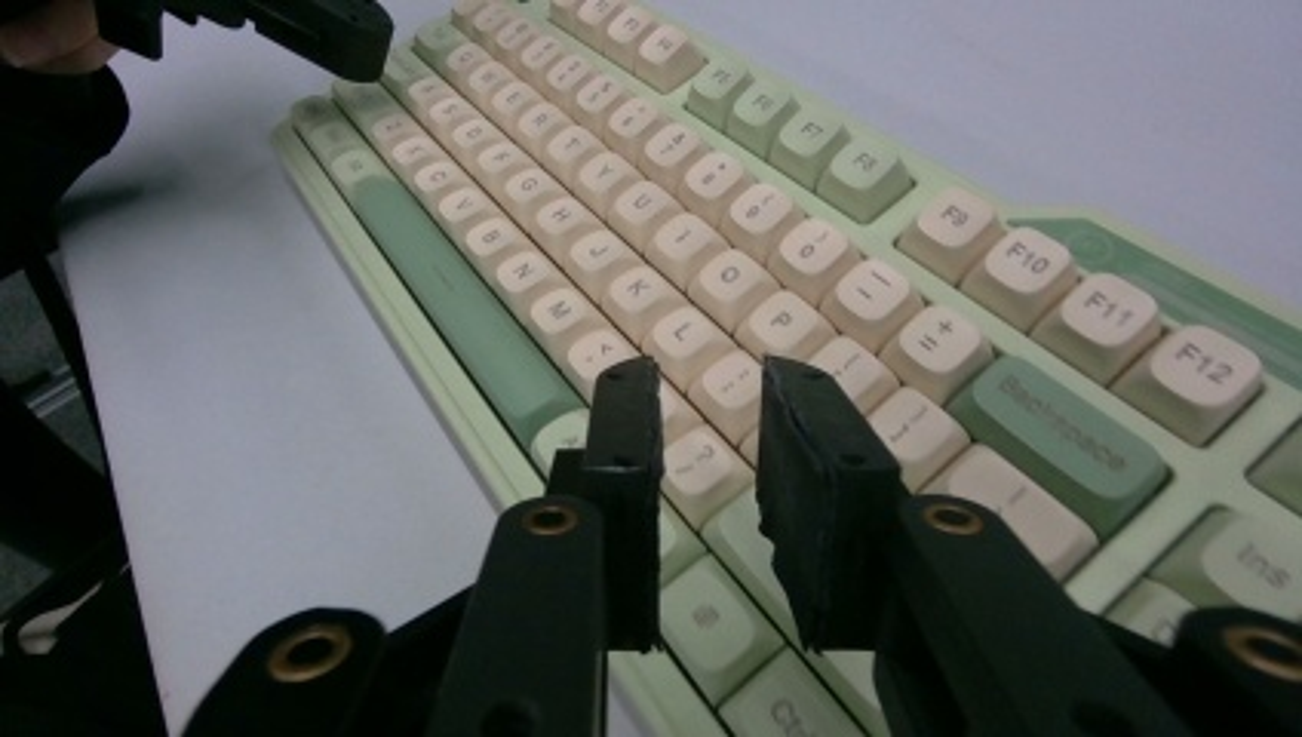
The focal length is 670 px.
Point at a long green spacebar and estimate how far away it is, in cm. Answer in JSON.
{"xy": [526, 391], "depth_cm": 16.4}
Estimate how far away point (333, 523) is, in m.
0.184
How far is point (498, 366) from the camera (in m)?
0.170
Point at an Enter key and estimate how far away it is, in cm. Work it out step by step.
Position in the image: (1088, 459)
Endpoints: (1032, 474), (1087, 404)
Apparent size = sqrt((1087 - 1032)**2 + (474 - 404)**2) = 89 px
Physical size ~ 1.7 cm
Depth = focal length * physical size / apparent size = 670 * 1.7 / 89 = 12.8 cm
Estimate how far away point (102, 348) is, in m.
0.240
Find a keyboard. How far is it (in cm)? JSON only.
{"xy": [594, 198], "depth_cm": 19.7}
